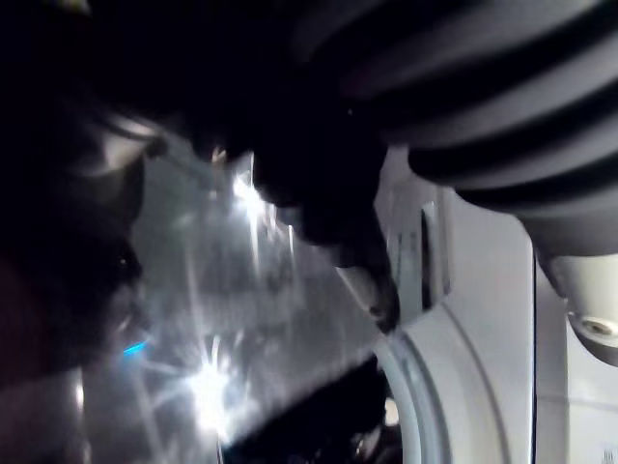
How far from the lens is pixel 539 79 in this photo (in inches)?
2.48

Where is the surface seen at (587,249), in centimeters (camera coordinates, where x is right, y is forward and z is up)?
(9.0, 9.7, -0.3)

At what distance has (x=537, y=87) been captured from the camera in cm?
6.3

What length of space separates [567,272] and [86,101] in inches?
7.59

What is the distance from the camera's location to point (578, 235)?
9.3 cm

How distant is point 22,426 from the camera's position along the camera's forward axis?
0.416 ft

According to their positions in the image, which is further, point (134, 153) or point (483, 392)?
point (483, 392)

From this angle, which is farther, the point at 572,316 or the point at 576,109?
the point at 572,316

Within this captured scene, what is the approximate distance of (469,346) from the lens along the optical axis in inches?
11.07

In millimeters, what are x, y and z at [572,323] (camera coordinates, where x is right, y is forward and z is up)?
(125, 142, -40)

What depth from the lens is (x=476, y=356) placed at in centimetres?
27.7

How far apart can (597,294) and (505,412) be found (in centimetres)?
19.8

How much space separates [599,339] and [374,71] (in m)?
0.163

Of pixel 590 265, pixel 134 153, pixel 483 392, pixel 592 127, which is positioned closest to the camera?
pixel 592 127

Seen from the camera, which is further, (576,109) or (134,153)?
(134,153)

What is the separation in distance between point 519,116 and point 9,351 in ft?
0.663

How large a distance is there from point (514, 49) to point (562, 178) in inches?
1.46

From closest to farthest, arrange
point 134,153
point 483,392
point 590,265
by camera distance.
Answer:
1. point 590,265
2. point 134,153
3. point 483,392

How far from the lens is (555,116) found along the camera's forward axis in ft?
0.216

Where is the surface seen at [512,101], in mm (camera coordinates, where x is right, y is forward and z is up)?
(44, 66, 31)

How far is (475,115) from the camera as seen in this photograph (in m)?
0.071

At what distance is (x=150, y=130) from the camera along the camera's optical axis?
9.2cm
